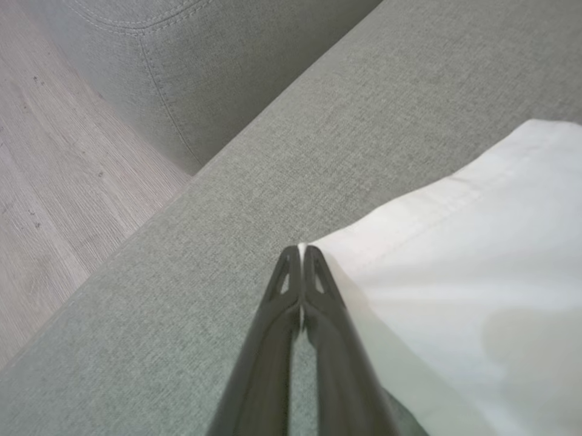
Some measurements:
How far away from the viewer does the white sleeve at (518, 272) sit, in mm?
109 mm.
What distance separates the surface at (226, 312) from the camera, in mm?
It's roughly 137 mm from the lens.
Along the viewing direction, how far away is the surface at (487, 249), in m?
I'd estimate 0.115 m.
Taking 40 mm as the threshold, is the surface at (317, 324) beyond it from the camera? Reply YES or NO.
YES
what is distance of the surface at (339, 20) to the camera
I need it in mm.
That's 312 mm.
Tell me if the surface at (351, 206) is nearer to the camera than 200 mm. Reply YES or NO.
YES
